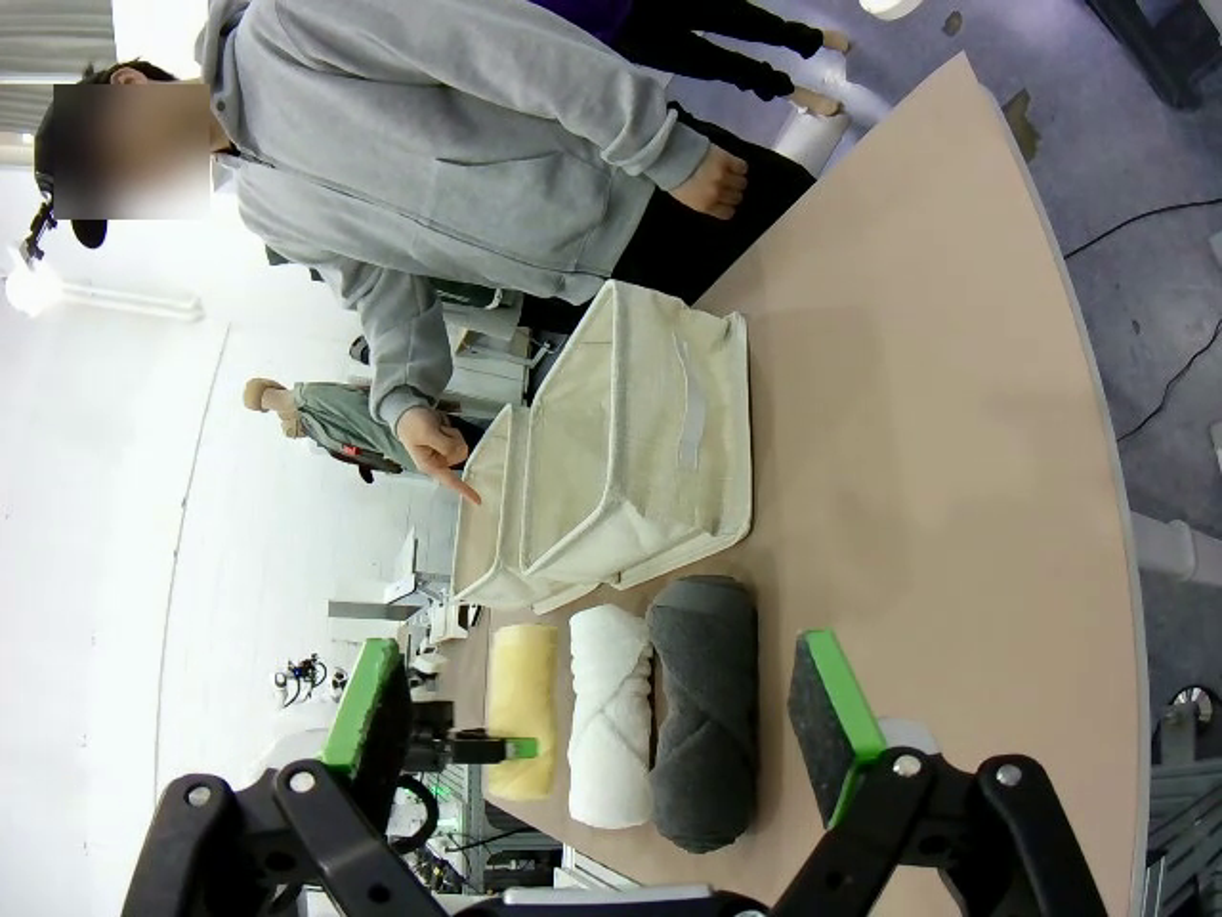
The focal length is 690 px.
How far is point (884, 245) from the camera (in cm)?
46.2
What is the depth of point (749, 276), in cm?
64.1
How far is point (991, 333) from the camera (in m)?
0.362
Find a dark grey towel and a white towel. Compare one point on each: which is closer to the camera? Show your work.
Dark grey towel: at (701, 619), depth: about 50.8 cm
White towel: at (613, 715), depth: about 61.8 cm
Depths: 50.8 < 61.8
Closer: dark grey towel
